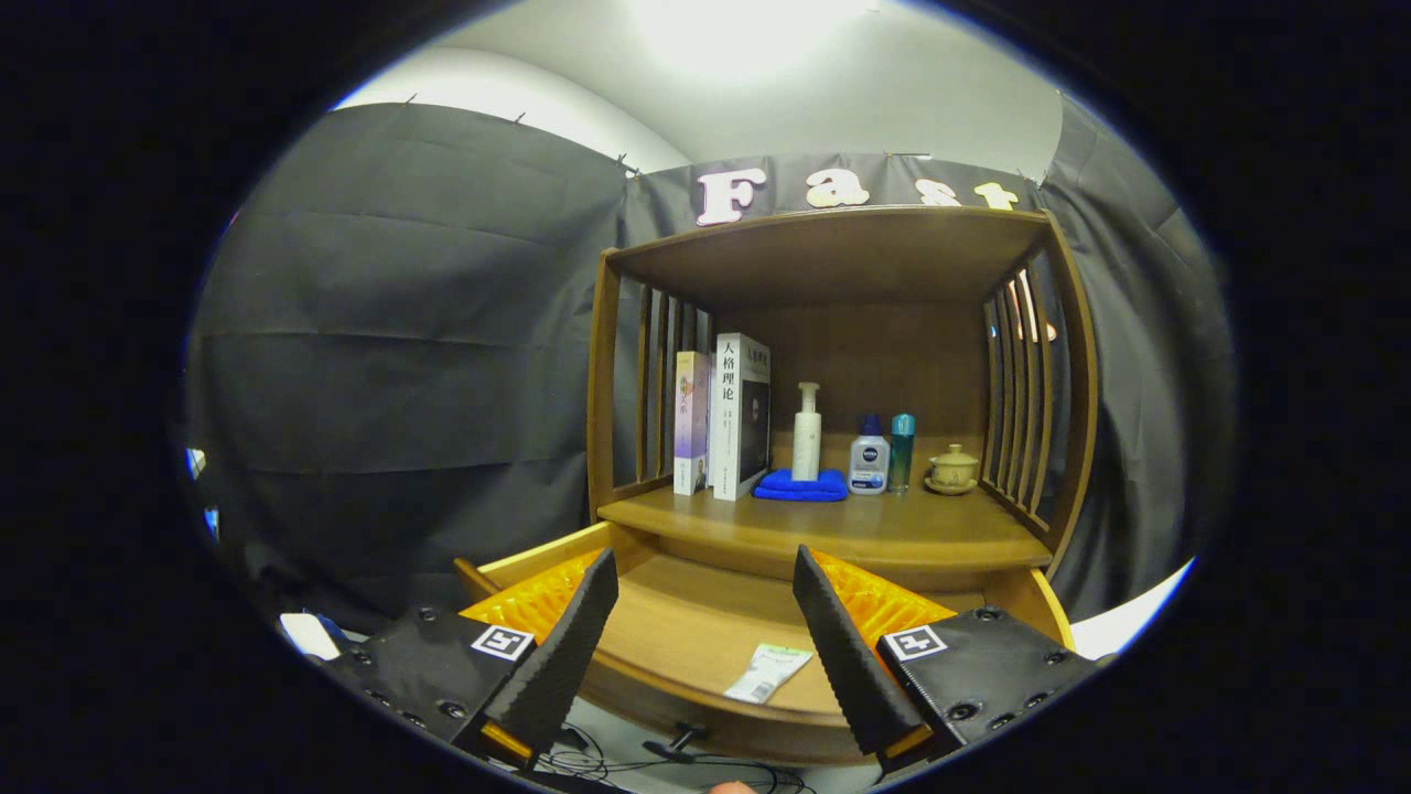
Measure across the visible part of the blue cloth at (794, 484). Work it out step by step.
True size ≈ 12.8 cm
Endpoints: (759, 484), (846, 486)
Apparent size = √((846 - 759)² + (486 - 484)²) = 87 px
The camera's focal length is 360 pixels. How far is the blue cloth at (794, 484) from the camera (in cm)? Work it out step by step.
Distance from the camera = focal length × true size / apparent size = 360 × 12.8 / 87 = 53.0 cm
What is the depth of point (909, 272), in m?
0.436
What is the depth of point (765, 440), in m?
0.614
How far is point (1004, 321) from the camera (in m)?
0.391
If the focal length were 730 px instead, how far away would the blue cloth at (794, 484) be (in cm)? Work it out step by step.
Distance from the camera = focal length × true size / apparent size = 730 × 12.8 / 87 = 107.4 cm
